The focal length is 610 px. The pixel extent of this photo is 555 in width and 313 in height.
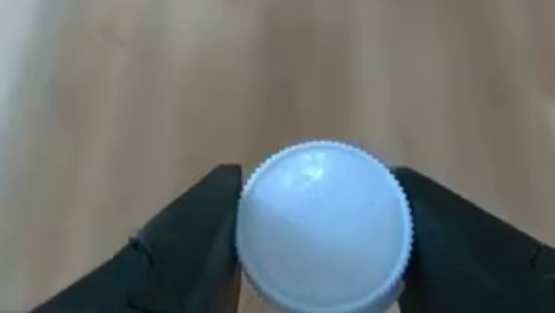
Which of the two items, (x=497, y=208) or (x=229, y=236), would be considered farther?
(x=497, y=208)

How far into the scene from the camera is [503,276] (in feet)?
0.227

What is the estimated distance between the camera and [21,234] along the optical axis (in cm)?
34.3

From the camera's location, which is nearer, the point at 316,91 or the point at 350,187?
the point at 350,187

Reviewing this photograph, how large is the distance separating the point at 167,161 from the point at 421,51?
15.9cm

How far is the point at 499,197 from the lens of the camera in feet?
0.993

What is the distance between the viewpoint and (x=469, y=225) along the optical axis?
3.26 inches

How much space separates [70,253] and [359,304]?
10.87 inches

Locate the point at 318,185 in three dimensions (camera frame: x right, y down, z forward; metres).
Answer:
(0.006, 0.004, 0.093)

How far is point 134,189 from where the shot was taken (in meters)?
0.344

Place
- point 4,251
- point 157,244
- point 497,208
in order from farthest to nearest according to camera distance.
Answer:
point 4,251 > point 497,208 > point 157,244

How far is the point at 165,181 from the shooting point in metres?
0.343

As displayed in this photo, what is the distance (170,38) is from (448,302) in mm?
339

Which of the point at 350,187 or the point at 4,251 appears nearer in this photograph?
the point at 350,187

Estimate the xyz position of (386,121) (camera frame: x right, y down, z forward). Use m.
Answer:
(0.059, -0.020, 0.334)

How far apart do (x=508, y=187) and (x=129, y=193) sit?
0.200 m

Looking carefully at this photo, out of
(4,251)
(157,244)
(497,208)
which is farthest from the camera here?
(4,251)

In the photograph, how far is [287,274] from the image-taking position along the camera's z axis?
8.9cm

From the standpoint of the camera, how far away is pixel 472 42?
1.137ft

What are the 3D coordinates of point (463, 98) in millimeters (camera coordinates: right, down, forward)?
(101, -32, 332)

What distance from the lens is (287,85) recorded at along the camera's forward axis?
358 mm

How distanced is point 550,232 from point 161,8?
0.897 ft

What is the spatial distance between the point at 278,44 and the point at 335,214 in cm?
29.2
